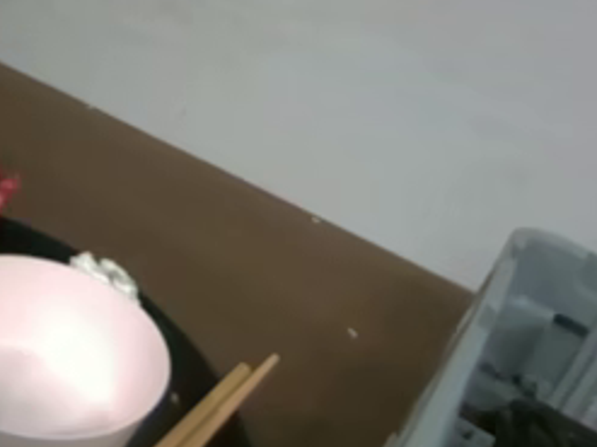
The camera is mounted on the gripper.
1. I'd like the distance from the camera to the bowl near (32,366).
37.8 centimeters
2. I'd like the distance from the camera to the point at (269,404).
44.3 centimeters
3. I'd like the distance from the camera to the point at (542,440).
9.5 centimeters
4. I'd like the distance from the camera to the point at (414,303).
61.9 centimeters
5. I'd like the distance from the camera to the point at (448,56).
62.3 centimeters
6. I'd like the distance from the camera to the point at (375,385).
50.2 centimeters
